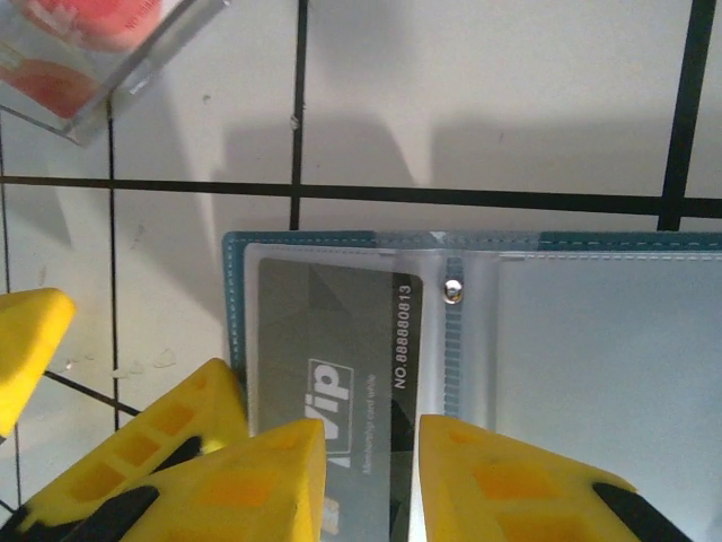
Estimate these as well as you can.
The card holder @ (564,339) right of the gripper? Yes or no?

yes

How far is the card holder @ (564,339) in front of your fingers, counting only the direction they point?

about 0.015 meters

